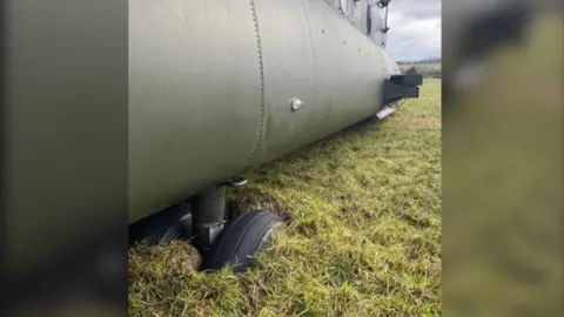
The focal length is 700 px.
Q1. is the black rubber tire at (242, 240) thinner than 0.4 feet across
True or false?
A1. False.

